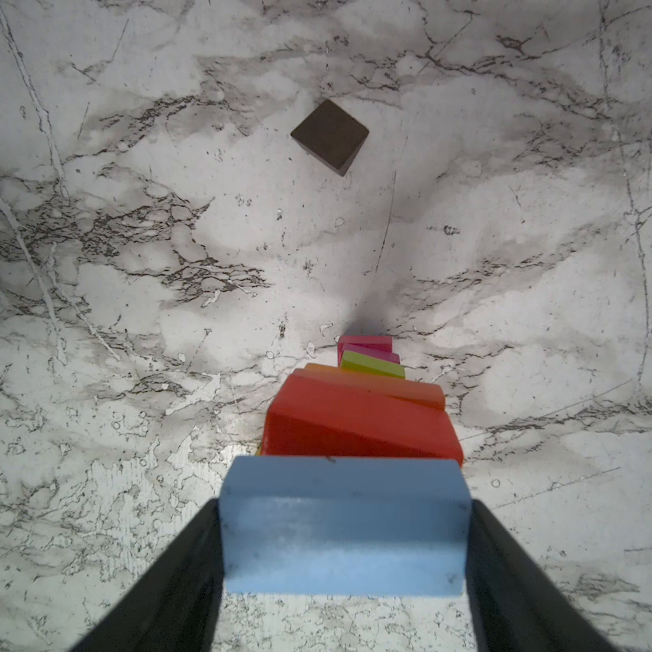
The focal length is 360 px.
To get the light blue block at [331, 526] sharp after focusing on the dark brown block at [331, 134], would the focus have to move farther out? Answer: no
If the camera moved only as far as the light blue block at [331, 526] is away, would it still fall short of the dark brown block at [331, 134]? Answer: yes
